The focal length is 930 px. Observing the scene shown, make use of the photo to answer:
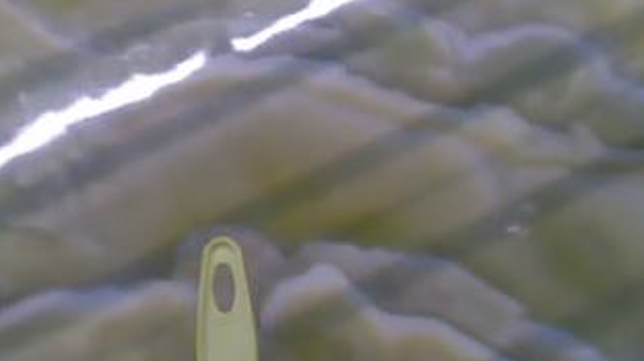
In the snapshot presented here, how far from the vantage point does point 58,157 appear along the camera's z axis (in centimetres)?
30.8

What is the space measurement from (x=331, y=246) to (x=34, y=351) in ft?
0.329

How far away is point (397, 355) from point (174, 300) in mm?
72

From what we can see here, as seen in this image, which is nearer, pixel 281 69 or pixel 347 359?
pixel 347 359

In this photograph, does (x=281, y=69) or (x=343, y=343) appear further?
(x=281, y=69)

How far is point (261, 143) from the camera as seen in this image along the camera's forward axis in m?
0.314

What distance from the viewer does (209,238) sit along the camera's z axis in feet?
0.991

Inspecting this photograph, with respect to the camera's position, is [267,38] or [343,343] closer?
[343,343]

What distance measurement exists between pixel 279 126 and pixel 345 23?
4.6 centimetres

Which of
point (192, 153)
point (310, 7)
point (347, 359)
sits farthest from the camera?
point (310, 7)

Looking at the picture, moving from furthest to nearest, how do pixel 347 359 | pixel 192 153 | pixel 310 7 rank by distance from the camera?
pixel 310 7 → pixel 192 153 → pixel 347 359

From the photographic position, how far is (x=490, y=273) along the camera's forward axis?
0.303 metres

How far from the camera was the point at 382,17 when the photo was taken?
1.093ft

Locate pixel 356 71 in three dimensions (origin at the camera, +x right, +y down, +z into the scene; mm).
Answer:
(12, -38, 325)

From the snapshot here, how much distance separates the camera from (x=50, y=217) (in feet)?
0.987

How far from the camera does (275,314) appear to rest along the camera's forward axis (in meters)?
0.294

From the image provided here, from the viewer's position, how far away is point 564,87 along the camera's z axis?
32.8 centimetres

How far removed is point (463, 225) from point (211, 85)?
0.097m

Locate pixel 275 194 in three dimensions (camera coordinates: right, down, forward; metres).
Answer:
(-0.015, 0.005, 0.308)

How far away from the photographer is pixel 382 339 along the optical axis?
29.4 cm

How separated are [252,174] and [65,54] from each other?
79 mm

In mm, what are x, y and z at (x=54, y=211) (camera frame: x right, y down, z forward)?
(-88, 10, 302)

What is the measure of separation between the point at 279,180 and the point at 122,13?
0.274 ft
